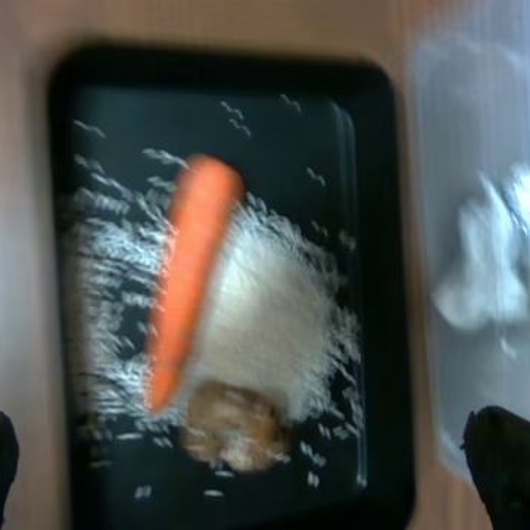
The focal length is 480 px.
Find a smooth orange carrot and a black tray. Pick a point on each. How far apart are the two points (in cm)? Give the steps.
Smooth orange carrot: pixel (211, 189), depth ~ 23.7 cm
Black tray: pixel (147, 93), depth ~ 25.3 cm
Gap in the image plane ~ 6.4 cm
Depth gap = 25.3 - 23.7 = 1.6 cm
Straight-line distance = sqrt(gap in the image plane**2 + depth gap**2) = sqrt(6.4**2 + 1.6**2) = 6.6 cm
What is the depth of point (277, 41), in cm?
27.8
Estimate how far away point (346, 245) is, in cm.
29.4
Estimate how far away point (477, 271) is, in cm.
27.4
